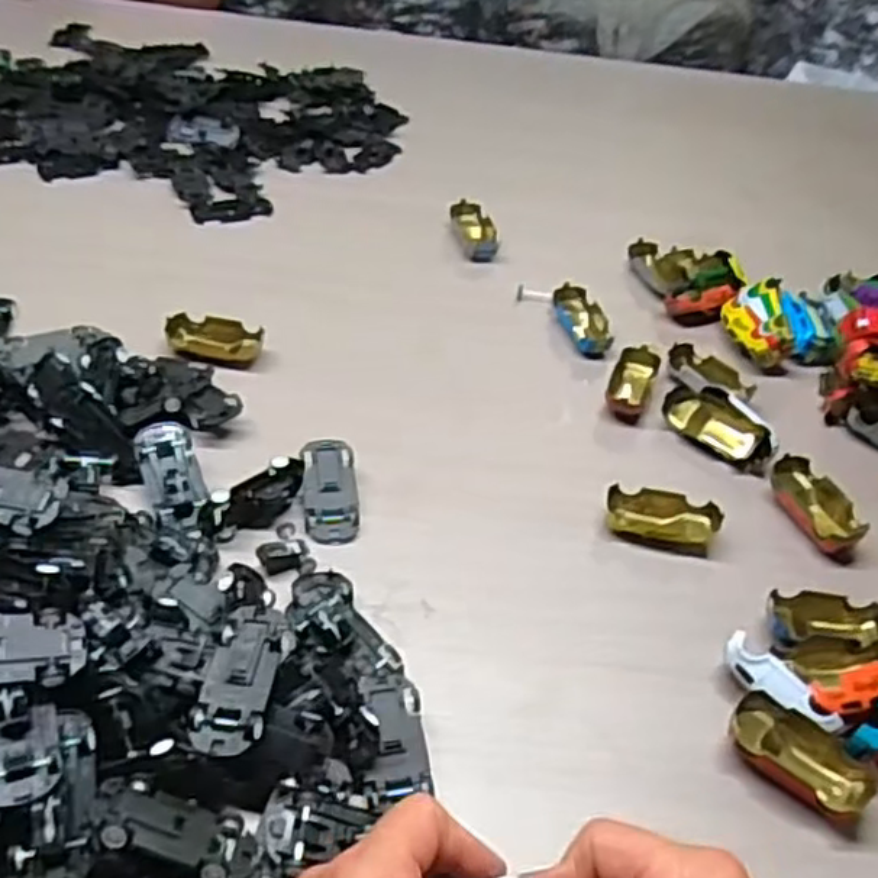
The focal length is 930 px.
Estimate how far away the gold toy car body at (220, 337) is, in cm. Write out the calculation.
Endpoints: (164, 330), (262, 349)
True size ≈ 6.6 cm
Size in the image = √((262 - 164)² + (349 - 330)²) = 100 px
Depth = focal length · true size / size in the image = 930 · 6.6 / 100 = 61.4 cm
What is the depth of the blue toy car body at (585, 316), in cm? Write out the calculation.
Endpoints: (558, 286), (605, 356)
True size ≈ 6.1 cm
Size in the image = √((605 - 558)² + (356 - 286)²) = 84 px
Depth = focal length · true size / size in the image = 930 · 6.1 / 84 = 67.5 cm
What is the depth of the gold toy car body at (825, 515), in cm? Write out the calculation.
Endpoints: (774, 461), (856, 549)
True size ≈ 7.1 cm
Size in the image = √((856 - 774)² + (549 - 461)²) = 120 px
Depth = focal length · true size / size in the image = 930 · 7.1 / 120 = 55.0 cm
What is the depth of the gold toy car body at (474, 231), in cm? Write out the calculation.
Endpoints: (459, 200), (490, 262)
True size ≈ 5.6 cm
Size in the image = √((490 - 459)² + (262 - 200)²) = 69 px
Depth = focal length · true size / size in the image = 930 · 5.6 / 69 = 75.5 cm
